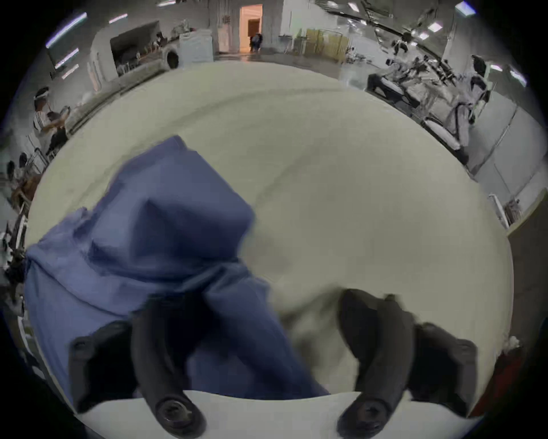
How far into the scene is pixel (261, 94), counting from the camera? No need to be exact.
About 0.24 metres
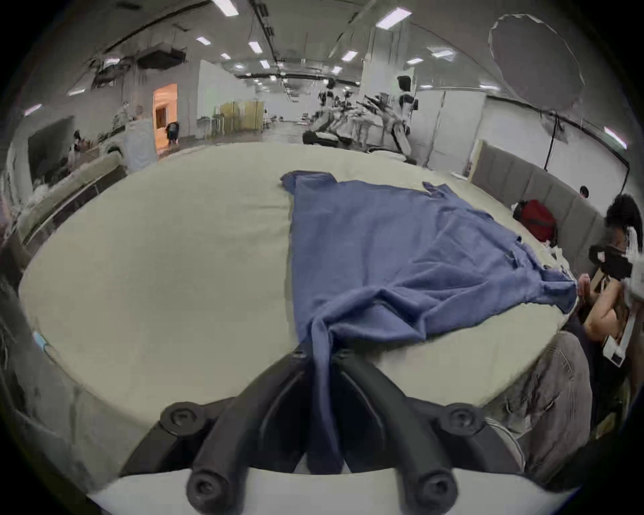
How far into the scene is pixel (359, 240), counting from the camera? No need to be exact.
About 0.23 metres
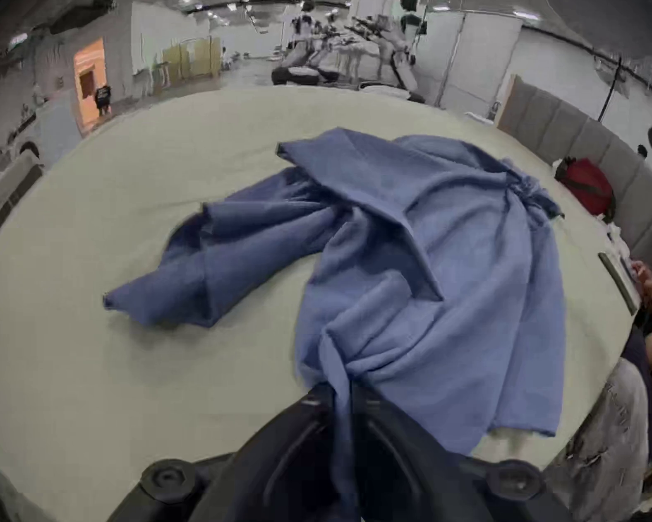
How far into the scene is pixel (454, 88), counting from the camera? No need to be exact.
About 2.31 metres
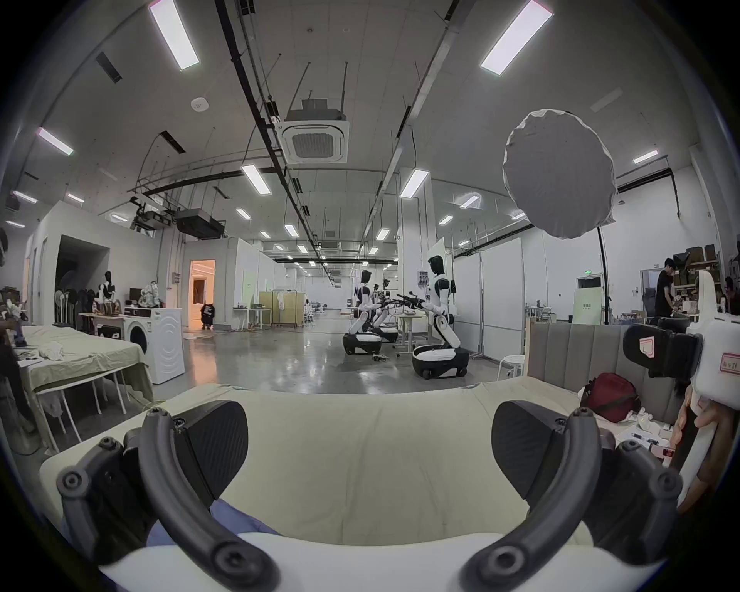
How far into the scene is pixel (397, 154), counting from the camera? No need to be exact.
About 4.18 metres
